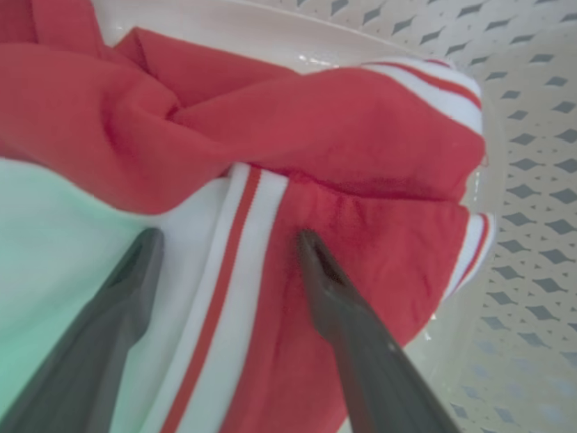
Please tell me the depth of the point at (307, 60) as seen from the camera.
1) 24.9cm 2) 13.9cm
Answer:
2
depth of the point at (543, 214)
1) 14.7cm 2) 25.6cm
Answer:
1
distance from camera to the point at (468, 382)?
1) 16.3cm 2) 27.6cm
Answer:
1
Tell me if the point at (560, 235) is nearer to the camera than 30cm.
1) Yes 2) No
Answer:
1
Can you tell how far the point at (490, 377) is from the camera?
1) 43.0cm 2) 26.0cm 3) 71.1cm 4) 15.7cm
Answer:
4
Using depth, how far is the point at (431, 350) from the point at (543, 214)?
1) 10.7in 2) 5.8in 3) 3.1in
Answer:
3
